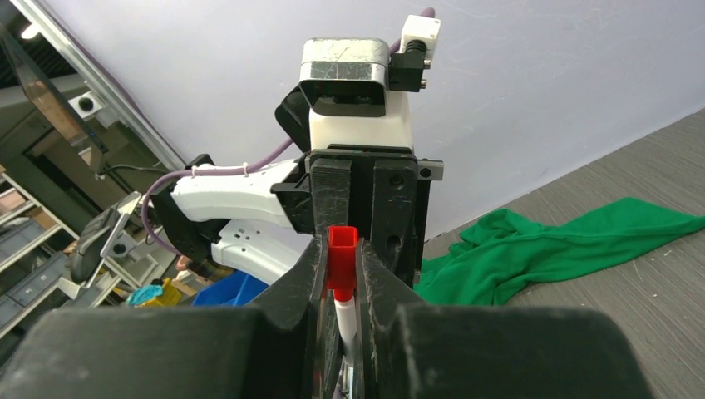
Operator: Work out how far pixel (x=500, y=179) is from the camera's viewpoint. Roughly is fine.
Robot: It's about 29 in away.
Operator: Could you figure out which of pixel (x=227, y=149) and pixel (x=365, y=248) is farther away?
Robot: That's pixel (x=227, y=149).
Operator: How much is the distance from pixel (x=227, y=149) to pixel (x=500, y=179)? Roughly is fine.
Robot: It comes to 22 in.
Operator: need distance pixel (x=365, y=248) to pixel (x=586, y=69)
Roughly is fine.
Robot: Around 27 in, point to point.
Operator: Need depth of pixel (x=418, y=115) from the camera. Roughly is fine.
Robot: I'd estimate 27 in.
